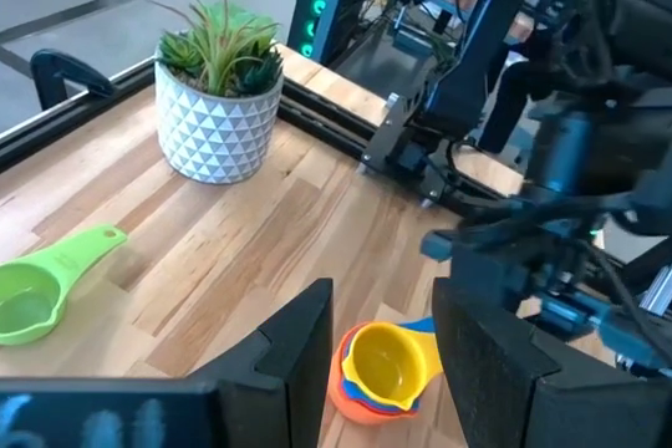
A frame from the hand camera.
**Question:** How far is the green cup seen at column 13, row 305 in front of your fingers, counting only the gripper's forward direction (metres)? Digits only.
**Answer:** 0.19

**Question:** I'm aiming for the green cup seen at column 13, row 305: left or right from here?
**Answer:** left

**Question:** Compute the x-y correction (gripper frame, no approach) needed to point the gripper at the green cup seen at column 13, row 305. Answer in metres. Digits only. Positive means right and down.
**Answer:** (-0.29, 0.12)

